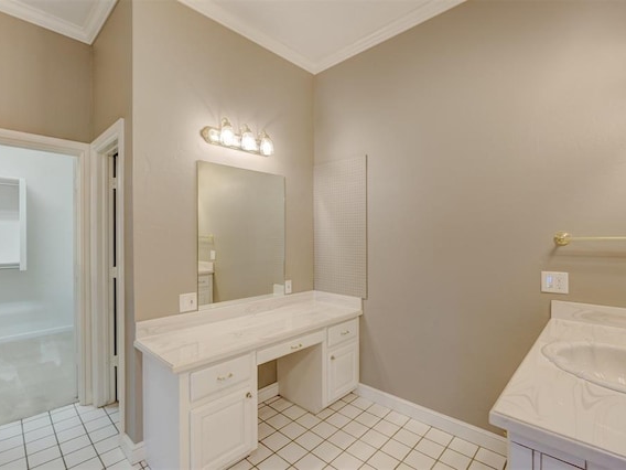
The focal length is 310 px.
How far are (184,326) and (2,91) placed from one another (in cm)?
205

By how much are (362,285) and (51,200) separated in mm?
4353

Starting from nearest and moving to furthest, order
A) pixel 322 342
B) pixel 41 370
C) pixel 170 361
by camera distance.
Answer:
pixel 170 361
pixel 322 342
pixel 41 370

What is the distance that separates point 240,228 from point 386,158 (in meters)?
1.29

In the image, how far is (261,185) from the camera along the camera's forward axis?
258 centimetres

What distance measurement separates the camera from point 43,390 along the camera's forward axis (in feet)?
8.82

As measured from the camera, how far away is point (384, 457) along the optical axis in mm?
1921

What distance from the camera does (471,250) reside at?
6.83ft

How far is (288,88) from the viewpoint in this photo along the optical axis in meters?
2.76

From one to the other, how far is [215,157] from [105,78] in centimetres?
99

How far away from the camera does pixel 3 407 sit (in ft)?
7.89

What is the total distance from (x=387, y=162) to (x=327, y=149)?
645mm

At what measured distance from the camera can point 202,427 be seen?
62.9 inches

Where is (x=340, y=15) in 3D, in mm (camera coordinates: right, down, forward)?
(198, -1617, 2303)

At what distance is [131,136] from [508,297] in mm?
2491

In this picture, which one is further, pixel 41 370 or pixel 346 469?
pixel 41 370

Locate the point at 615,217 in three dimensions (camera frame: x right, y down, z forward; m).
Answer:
(1.53, -0.09, 1.60)

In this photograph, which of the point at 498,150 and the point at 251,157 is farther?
the point at 251,157

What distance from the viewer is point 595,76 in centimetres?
166

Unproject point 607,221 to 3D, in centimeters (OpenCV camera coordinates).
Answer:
(151, -7, 162)

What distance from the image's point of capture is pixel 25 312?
4.00 meters

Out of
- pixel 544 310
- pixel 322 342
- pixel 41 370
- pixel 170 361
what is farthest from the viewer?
pixel 41 370

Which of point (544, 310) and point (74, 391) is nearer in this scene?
point (544, 310)
